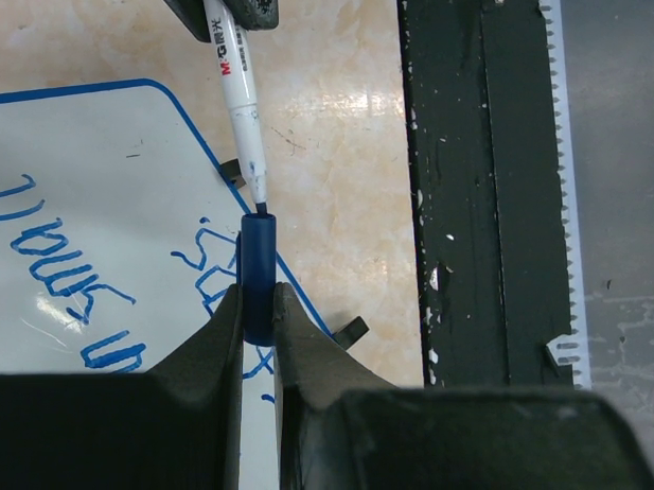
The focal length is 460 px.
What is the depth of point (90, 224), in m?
0.24
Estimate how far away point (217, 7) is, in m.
0.12
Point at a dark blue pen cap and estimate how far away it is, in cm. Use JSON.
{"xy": [258, 256], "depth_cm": 13.9}
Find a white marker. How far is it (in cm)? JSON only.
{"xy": [226, 33], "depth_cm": 12.6}
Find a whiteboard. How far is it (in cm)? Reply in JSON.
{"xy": [39, 208], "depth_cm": 23.0}
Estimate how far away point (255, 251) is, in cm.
13.9
